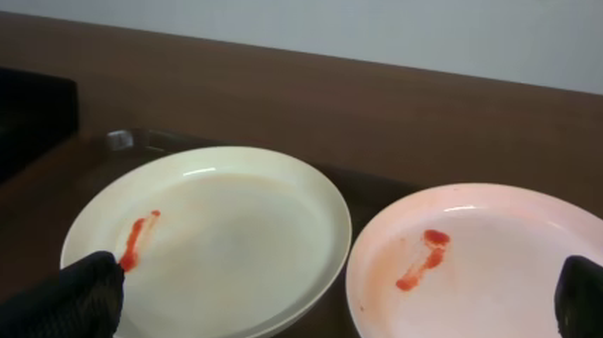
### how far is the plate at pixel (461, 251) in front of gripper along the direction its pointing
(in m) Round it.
0.18 meters

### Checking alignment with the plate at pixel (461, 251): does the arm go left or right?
right

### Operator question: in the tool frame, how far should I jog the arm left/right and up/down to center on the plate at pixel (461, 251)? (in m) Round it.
right 0.09 meters, then down 0.15 meters

